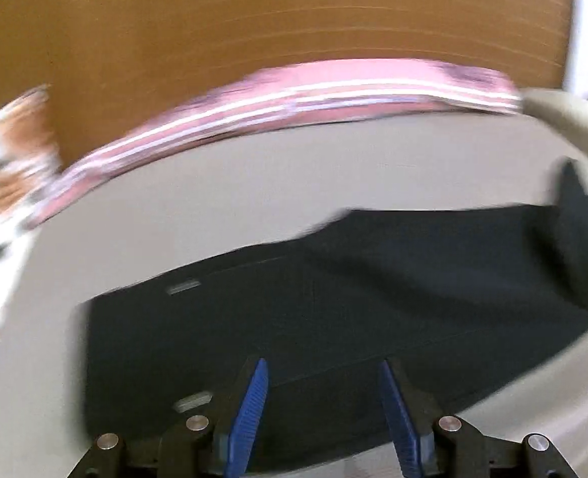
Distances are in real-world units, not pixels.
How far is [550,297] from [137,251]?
0.480 m

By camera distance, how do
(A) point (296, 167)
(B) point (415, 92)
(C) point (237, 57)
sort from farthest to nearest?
(C) point (237, 57)
(B) point (415, 92)
(A) point (296, 167)

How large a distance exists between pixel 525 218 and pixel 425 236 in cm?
16.1

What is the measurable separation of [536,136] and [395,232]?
0.530 metres

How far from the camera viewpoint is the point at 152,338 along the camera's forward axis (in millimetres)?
254

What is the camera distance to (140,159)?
507 mm

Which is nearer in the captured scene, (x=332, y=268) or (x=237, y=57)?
(x=332, y=268)

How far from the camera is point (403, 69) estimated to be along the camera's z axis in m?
0.526

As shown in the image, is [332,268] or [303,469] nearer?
[303,469]

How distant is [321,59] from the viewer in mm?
625

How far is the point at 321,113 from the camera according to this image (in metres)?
0.518

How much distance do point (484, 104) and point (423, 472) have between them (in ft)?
2.373

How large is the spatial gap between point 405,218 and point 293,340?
185 mm

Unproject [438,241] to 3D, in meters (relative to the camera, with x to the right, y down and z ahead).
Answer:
(0.152, 0.000, 0.304)

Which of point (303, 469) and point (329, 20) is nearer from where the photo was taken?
point (303, 469)

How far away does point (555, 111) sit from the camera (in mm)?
571

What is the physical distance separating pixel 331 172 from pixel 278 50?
0.379m

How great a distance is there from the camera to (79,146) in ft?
1.992

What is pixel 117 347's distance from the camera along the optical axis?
25.5 centimetres

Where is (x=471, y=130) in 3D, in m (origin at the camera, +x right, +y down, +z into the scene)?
(0.336, -0.223, 0.511)

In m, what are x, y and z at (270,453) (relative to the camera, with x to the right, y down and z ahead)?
(-0.019, 0.145, 0.176)

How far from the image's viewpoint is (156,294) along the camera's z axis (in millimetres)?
291

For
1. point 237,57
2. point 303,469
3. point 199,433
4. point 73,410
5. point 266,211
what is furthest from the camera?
point 237,57
